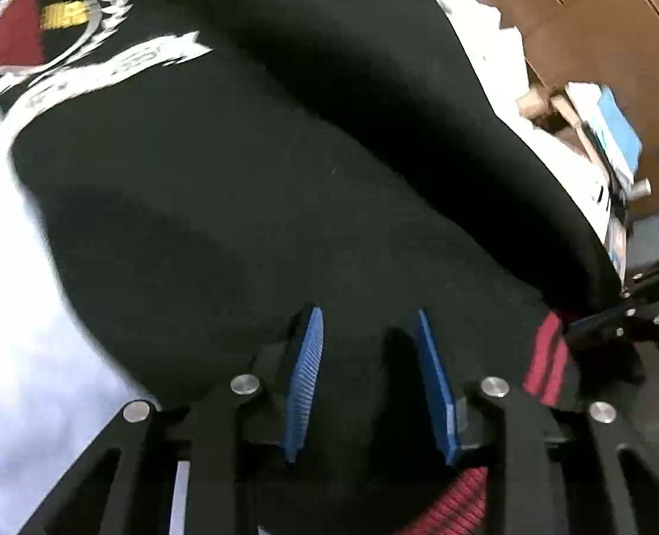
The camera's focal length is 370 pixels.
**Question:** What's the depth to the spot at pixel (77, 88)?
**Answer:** Maybe 135 mm.

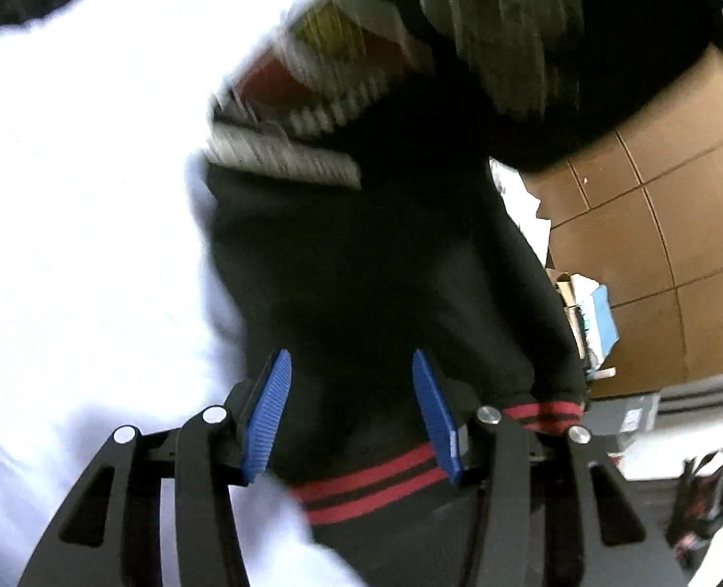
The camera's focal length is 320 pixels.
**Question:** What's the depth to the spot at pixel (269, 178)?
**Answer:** Maybe 219 mm.

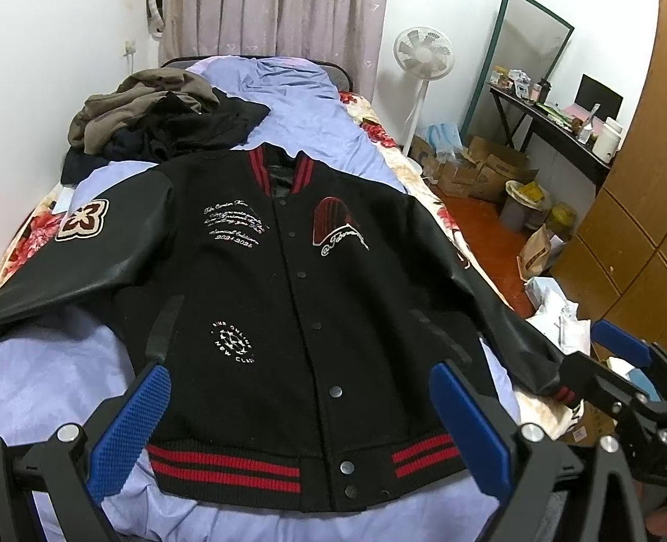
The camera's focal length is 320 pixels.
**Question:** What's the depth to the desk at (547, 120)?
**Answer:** Maybe 1340 mm.

